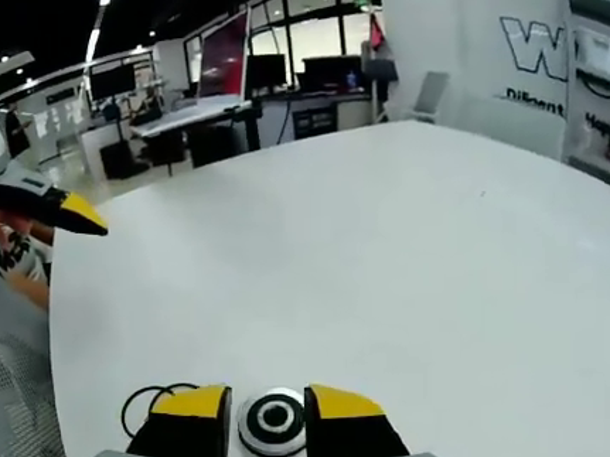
Prompt: Along the viewing direction, how far away is the spot at (438, 37)? I need it in cm. Digits only.
Response: 187.1

Prompt: Along the viewing direction, how far away is the spot at (198, 187)? I need it in cm. Digits only.
Response: 49.8

Prompt: Along the viewing direction, how far away is the spot at (447, 439)? I need it in cm. Digits only.
Response: 13.1

Prompt: Along the viewing direction, how far away is the spot at (394, 231)? I need it in cm. Digits only.
Response: 34.2

Prompt: Along the viewing direction, how far away is the spot at (367, 4)? I need it in cm. Digits only.
Response: 272.9

Prompt: Along the viewing direction, how far away is the spot at (61, 286)? I need it in cm. Digits only.
Response: 25.6

Prompt: Checking: how far is the spot at (469, 341) from my camera right now? I need it in cm. Digits only.
Response: 19.5

Prompt: How far apart are the spot at (367, 4) and the spot at (394, 231) in real space, point to point? I need it in cm. Digits only.
Response: 359.2

